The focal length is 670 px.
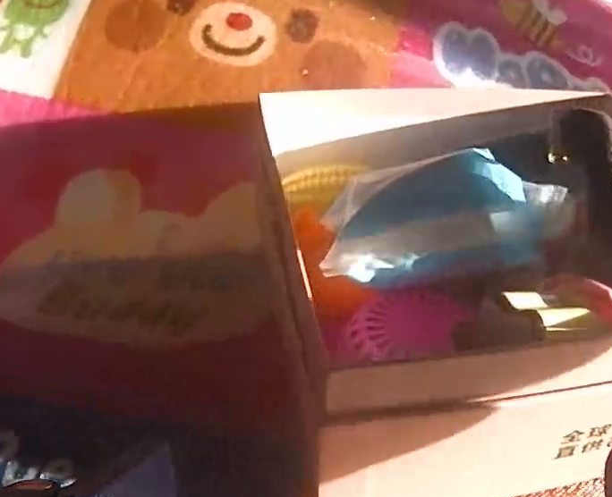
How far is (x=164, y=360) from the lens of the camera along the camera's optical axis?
259 mm

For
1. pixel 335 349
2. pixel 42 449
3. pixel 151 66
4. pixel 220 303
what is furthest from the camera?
pixel 151 66

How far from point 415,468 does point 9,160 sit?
0.290 meters

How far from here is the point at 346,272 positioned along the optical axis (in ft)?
0.680

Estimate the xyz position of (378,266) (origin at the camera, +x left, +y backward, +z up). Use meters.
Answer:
(-0.023, -0.208, -0.006)

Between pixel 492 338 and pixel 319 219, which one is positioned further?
pixel 319 219

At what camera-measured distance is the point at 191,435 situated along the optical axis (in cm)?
22.6

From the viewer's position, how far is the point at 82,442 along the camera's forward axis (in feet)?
0.729

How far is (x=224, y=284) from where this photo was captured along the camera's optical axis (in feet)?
0.988

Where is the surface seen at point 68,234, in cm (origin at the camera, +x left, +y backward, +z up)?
(12.4, -33.4, 0.8)

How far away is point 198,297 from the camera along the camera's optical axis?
29.3 centimetres

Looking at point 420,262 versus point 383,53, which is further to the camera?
point 383,53

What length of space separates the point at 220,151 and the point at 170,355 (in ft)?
0.457

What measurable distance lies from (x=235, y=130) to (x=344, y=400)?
9.20 inches

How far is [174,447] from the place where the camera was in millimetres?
221

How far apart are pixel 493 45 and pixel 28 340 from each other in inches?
12.77

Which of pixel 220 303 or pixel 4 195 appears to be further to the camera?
pixel 4 195

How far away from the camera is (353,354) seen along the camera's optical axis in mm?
167

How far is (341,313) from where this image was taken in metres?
0.193

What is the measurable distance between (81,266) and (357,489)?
189 millimetres

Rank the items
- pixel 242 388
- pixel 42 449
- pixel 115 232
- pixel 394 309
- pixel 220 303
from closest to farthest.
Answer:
pixel 394 309 → pixel 42 449 → pixel 242 388 → pixel 220 303 → pixel 115 232

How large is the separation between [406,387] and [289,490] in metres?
0.068

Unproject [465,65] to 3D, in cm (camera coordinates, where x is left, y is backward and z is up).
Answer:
(-9.7, -39.9, 11.5)
